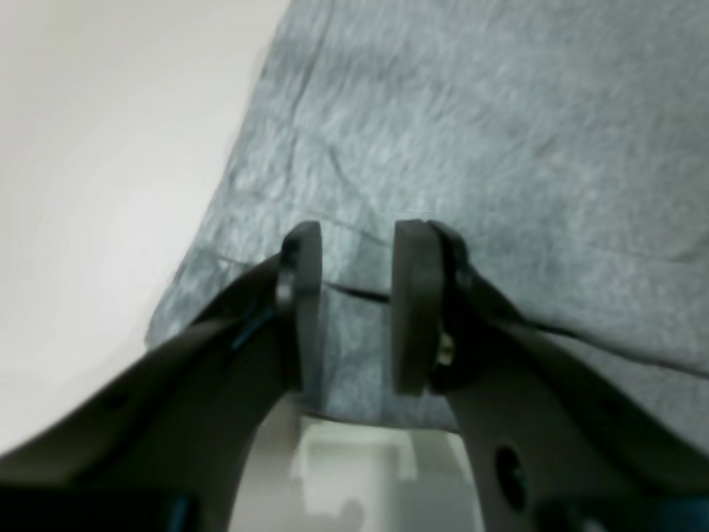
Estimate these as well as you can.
i need the depth for the spot at pixel (99, 183)
Report lengths in centimetres. Number only.
=> 15.8
From the camera's viewpoint, is the spot at pixel (31, 348) closer in than the spot at pixel (321, 76)? (Y/N)
=> Y.
Which one is less deep in the scene, the spot at pixel (227, 357) or the spot at pixel (609, 33)?
=> spot at pixel (227, 357)
Is the spot at pixel (242, 180) less than 8 cm out from the lens? (Y/N)
=> N.
What distance is the spot at pixel (116, 99) from the camera at? Report lengths in centimetres. Number only.
=> 16.9
